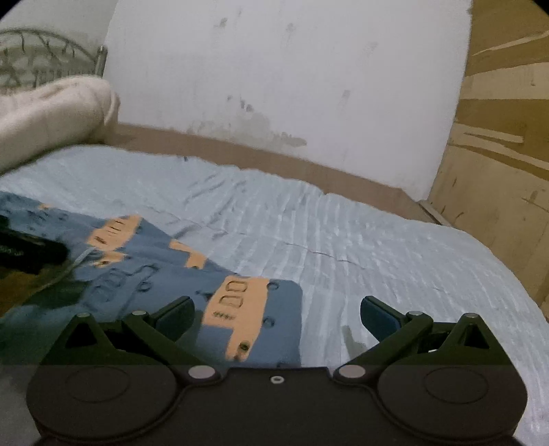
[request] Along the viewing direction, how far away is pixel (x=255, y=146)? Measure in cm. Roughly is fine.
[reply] 136
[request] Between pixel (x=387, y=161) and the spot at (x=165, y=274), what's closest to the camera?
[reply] spot at (x=165, y=274)
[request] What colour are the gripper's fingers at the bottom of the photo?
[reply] The gripper's fingers are black.
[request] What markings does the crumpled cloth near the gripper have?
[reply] It has orange patches and small pale markings on it.
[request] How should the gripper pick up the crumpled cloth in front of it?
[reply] Pinch a raised fold and lift gently.
